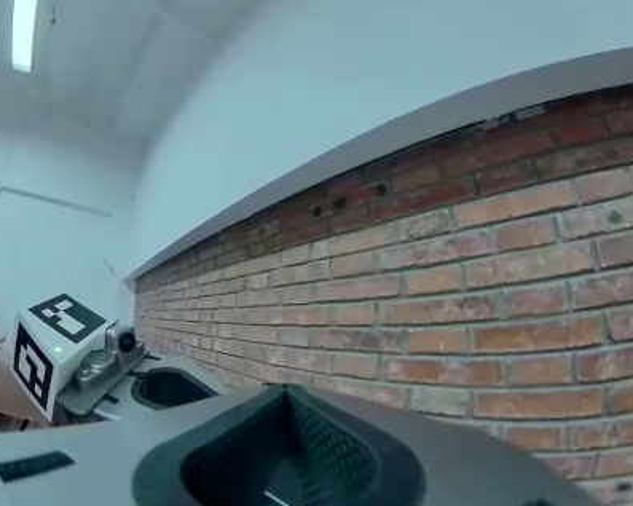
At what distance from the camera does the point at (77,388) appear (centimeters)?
11 cm
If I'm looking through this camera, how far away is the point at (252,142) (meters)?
0.75 m
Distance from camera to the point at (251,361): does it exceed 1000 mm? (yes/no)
No
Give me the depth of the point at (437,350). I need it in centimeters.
43 cm
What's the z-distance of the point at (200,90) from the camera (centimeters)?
143 cm
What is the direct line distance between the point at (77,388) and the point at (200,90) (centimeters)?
194 cm
